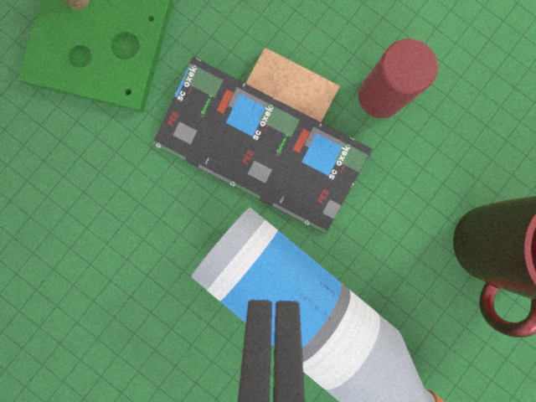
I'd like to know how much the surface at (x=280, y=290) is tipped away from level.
8°
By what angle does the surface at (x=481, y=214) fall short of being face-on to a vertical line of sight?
86°
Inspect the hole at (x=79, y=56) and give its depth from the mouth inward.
6 millimeters
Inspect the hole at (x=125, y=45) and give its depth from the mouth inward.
7 millimeters
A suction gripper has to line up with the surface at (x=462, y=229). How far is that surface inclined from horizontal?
84°
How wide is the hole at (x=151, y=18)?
5 millimeters
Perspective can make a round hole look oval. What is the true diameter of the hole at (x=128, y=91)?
5 millimeters
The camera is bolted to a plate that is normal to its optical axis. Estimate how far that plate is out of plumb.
86°
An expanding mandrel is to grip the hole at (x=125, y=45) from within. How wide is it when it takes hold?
24 millimeters
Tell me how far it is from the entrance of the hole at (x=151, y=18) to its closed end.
3 millimeters
